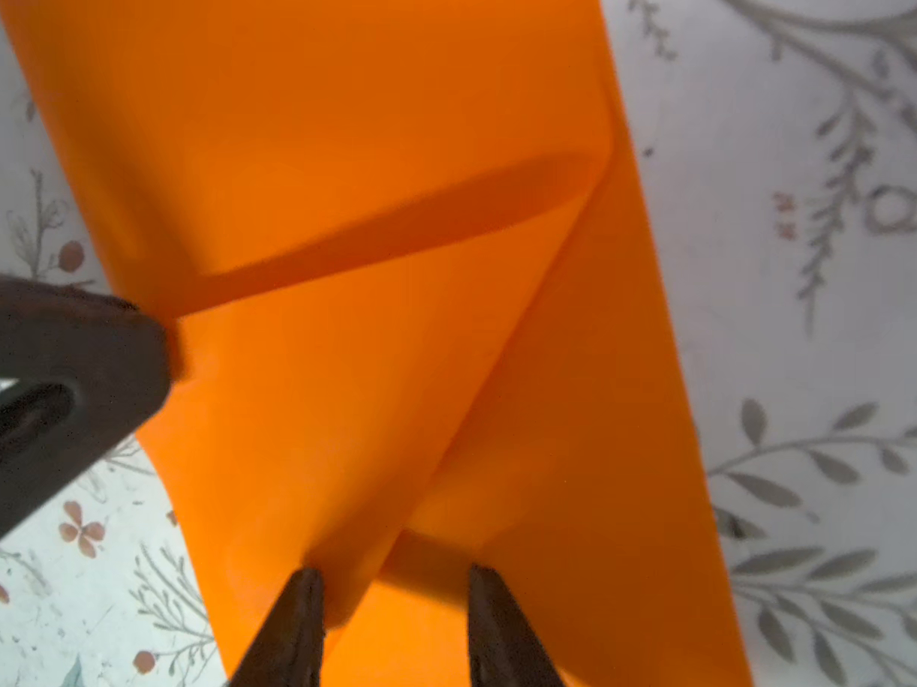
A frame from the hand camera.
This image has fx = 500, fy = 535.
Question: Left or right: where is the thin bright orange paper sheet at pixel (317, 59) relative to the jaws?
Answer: Left

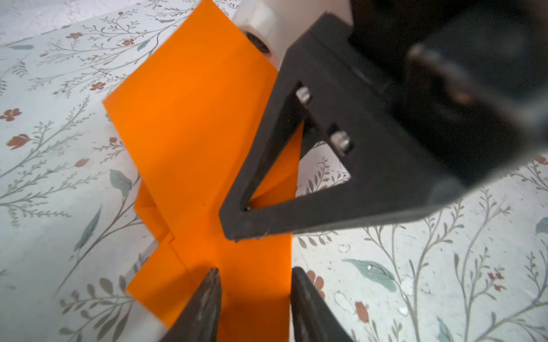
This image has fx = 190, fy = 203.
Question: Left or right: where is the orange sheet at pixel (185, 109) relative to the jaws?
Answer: Left

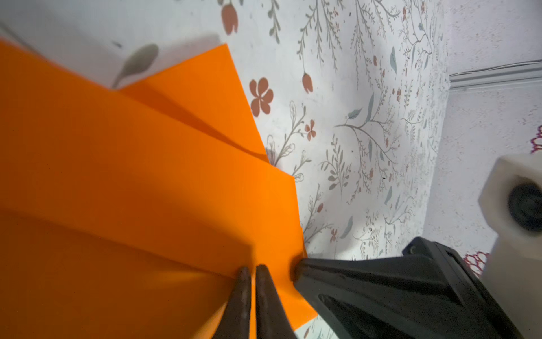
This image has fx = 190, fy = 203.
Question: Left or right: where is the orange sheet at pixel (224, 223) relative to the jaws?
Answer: Left

